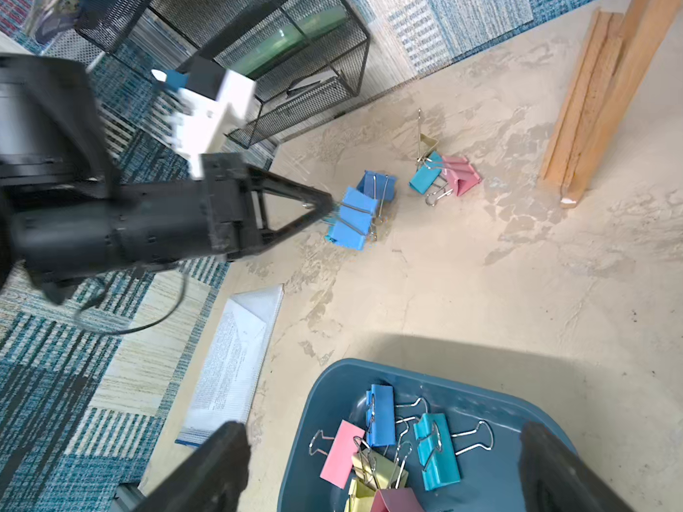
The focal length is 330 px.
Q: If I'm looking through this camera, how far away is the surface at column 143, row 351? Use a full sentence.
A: The camera is separated from the surface at column 143, row 351 by 69.4 cm.
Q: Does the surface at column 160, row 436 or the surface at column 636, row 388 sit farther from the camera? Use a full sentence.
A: Of the surface at column 160, row 436 and the surface at column 636, row 388, the one farther from the camera is the surface at column 160, row 436.
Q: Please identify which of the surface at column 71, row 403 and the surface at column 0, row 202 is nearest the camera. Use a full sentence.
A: Between the surface at column 71, row 403 and the surface at column 0, row 202, the lens is nearest to the surface at column 0, row 202.
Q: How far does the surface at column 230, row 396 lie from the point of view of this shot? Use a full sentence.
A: The surface at column 230, row 396 lies at roughly 53.6 cm from the camera.
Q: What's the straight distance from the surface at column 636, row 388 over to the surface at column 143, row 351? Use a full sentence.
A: Between the surface at column 636, row 388 and the surface at column 143, row 351, the distance is 76.5 cm.
